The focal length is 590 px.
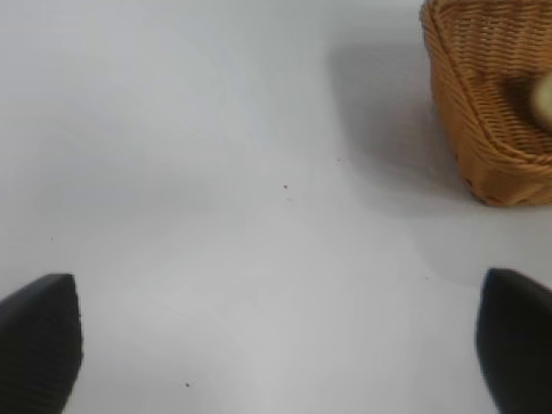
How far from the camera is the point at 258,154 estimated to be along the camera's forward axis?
47.5 centimetres

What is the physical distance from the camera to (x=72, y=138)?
0.47 meters

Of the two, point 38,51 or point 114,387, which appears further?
point 38,51

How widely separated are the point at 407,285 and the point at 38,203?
27.2 centimetres

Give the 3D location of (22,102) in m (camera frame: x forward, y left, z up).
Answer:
(0.493, 0.210, 0.087)

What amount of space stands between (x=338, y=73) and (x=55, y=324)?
46.1 centimetres

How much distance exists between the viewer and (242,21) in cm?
57.5

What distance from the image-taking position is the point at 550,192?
16.17 inches

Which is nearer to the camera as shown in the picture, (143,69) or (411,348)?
(411,348)

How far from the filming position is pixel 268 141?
48.4cm

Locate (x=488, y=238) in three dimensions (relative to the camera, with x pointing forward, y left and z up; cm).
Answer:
(44.0, -15.9, -2.4)

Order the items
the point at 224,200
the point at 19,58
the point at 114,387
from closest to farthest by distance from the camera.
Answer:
the point at 114,387 < the point at 224,200 < the point at 19,58

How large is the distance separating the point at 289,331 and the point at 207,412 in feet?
0.23

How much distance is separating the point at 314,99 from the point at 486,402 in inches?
10.96

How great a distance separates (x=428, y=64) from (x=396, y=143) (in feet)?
0.37

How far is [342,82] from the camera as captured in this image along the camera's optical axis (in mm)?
532

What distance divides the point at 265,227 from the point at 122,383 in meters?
0.14

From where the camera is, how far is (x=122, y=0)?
0.58 meters

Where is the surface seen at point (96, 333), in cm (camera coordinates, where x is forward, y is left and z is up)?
(38.0, 11.4, -8.0)

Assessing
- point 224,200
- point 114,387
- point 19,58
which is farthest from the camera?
point 19,58

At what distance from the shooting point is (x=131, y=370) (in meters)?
0.37

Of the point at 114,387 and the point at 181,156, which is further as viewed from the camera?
the point at 181,156

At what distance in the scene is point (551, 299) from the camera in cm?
10.4
